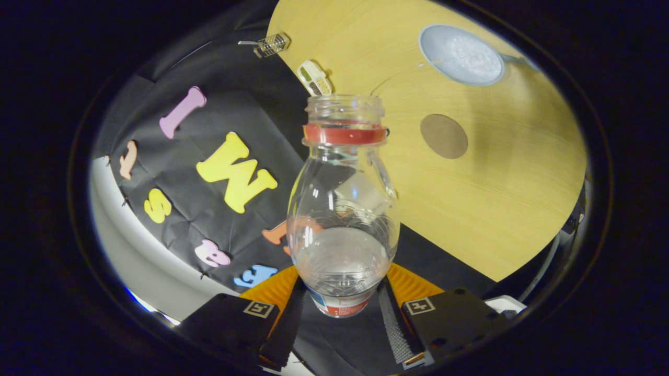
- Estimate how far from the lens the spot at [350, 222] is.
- It's about 0.074 meters away.
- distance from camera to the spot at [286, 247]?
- I'd estimate 0.829 meters.
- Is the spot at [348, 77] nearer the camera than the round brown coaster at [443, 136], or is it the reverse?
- The nearer one is the round brown coaster at [443, 136].
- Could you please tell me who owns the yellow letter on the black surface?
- I'm sorry, but I can't tell who owns the yellow letter from the photo.
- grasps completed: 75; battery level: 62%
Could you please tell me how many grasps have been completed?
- 75 grasps
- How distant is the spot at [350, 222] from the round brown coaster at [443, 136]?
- Somewhere around 0.267 meters.
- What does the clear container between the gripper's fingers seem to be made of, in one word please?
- Plastic
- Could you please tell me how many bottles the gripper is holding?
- The gripper is holding one bottle.
